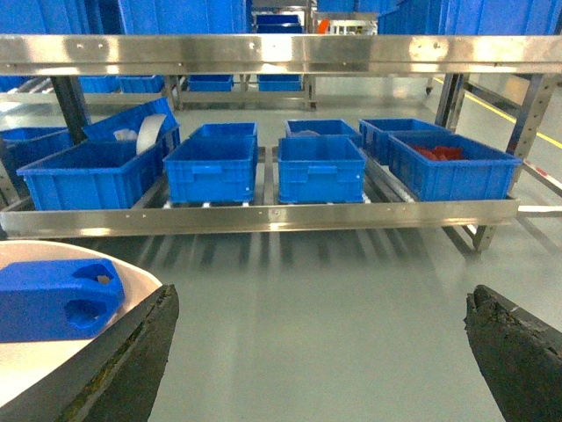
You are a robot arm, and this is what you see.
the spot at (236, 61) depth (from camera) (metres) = 1.0
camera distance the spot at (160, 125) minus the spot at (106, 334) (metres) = 1.5
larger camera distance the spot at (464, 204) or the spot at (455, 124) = spot at (455, 124)
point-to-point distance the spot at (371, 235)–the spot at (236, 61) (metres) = 1.1
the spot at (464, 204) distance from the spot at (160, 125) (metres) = 1.3
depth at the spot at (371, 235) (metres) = 1.7
